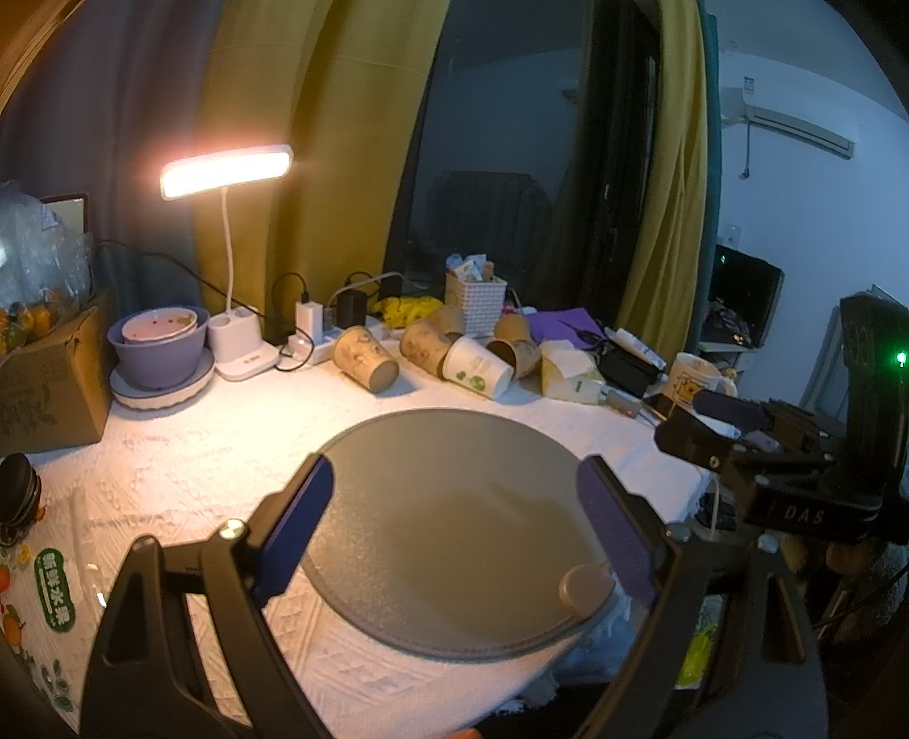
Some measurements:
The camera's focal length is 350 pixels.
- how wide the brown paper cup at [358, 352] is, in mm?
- Looks like 61 millimetres.
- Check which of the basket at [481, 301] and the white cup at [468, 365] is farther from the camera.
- That's the basket.
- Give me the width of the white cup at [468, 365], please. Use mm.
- About 61 millimetres, judging by the image.
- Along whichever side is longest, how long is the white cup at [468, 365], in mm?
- Around 97 millimetres long.
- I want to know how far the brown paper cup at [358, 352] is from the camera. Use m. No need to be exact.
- The camera is 0.46 metres from the brown paper cup at [358, 352].
